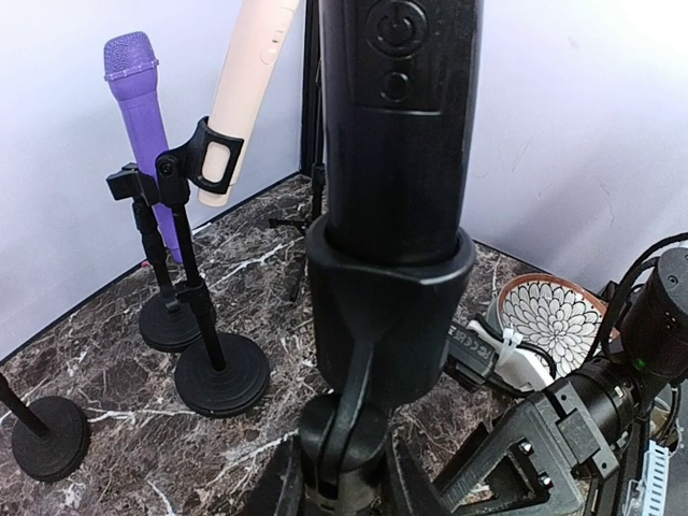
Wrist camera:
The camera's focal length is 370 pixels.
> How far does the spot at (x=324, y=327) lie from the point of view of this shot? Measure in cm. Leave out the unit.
9.2
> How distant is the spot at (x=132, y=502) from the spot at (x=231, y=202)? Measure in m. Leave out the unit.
0.552
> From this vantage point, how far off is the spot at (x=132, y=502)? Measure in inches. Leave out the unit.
10.8
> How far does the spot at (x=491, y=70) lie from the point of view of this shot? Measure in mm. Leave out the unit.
549
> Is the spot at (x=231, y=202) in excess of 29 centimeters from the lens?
yes
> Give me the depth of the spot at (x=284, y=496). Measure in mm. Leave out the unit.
63
